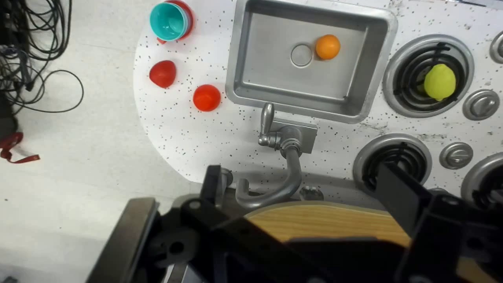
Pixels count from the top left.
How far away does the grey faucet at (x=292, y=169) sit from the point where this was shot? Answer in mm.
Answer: 404 millimetres
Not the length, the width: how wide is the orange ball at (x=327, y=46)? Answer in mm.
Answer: 41 millimetres
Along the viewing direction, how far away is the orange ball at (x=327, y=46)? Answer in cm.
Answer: 49.3 centimetres
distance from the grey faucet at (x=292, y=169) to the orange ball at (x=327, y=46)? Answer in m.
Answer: 0.232 metres
